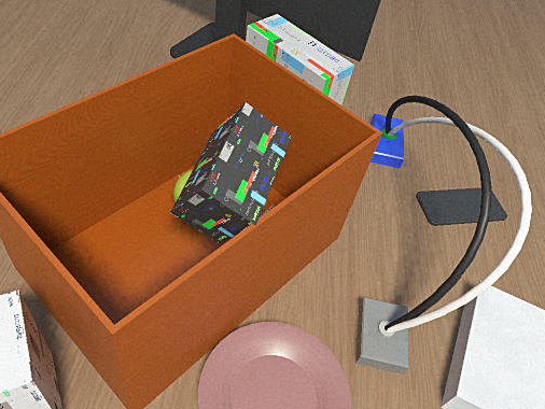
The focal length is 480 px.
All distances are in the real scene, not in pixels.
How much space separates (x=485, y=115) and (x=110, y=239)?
0.783 meters

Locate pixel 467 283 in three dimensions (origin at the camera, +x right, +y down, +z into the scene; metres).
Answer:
(0.292, 0.118, 0.732)

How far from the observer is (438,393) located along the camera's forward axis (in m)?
0.617

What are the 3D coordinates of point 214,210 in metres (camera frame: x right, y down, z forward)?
(-0.056, 0.006, 0.469)

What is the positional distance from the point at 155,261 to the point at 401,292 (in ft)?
1.163

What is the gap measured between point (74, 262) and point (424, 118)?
0.555 m

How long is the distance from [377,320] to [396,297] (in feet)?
0.236

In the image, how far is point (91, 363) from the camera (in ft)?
1.877

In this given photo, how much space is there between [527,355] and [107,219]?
59.6 centimetres

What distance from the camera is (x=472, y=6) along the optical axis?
1.324 meters

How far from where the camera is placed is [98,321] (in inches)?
15.43

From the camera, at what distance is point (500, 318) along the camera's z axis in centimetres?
64.8

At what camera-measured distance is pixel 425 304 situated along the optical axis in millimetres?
581

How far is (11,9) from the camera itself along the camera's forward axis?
1018mm

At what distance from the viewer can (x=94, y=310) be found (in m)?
0.388

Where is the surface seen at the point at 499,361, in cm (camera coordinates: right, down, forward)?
(28.0, 19.4, 60.7)

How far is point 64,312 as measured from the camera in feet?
1.689
